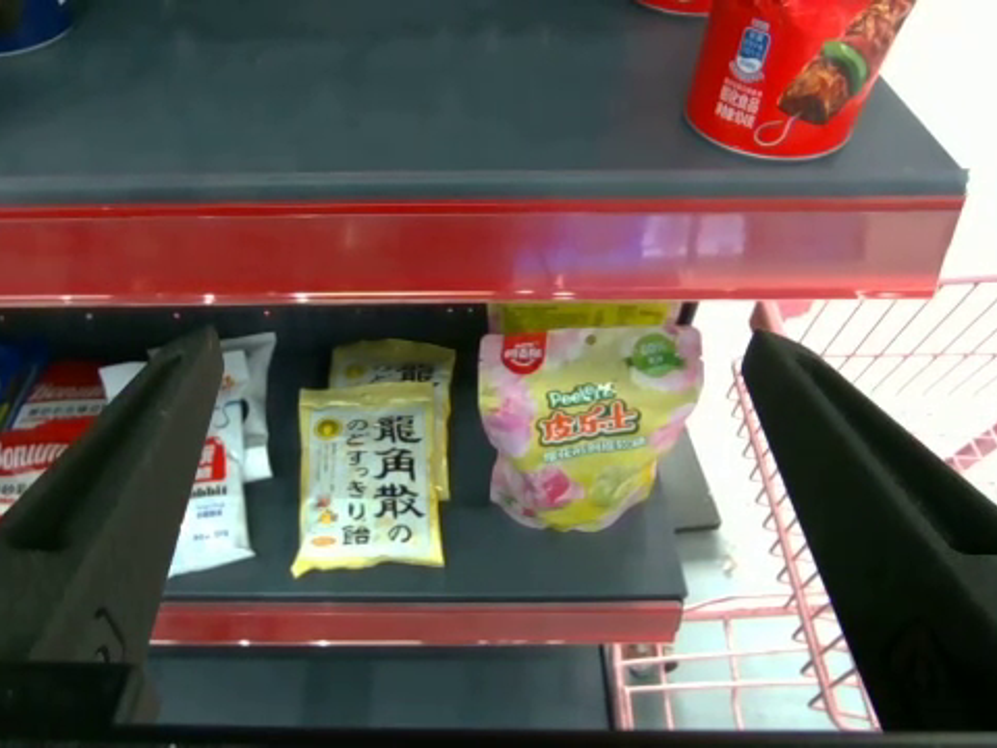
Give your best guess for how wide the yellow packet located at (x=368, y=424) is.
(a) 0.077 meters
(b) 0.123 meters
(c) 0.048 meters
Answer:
(b)
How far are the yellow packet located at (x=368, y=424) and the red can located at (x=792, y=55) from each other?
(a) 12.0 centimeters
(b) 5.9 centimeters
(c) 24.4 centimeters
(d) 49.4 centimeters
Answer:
(d)
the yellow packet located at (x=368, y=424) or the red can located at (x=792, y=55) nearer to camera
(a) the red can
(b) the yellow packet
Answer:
(a)
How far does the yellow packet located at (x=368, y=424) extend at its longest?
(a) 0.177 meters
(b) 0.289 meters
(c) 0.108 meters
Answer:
(a)
